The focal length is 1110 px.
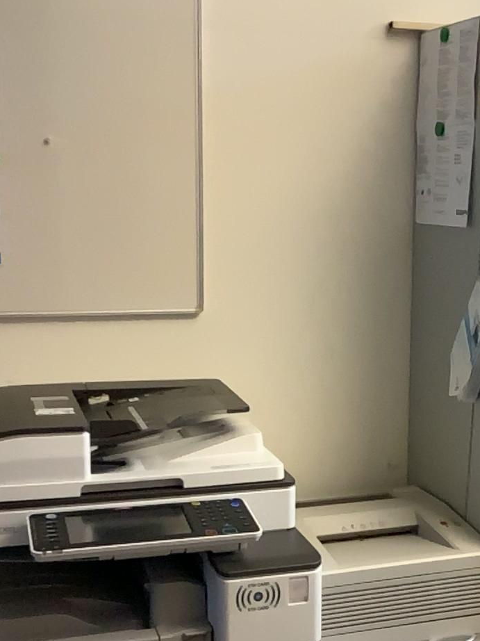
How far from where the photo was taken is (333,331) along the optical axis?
2.60 m

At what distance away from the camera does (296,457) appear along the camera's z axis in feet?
8.60

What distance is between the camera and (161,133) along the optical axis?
242cm

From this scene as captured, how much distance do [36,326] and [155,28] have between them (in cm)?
67

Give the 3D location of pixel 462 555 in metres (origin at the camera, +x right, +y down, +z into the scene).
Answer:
(0.45, 0.47, 2.19)

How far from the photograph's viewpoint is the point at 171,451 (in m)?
2.03

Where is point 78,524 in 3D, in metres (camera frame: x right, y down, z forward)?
(-0.27, 0.34, 1.89)

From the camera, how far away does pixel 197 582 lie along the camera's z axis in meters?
1.89

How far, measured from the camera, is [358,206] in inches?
101

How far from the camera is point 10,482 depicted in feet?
6.29

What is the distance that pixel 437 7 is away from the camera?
257 centimetres

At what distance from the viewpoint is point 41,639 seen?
187 centimetres

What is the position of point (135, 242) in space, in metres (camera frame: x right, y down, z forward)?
(-0.22, -0.16, 2.43)
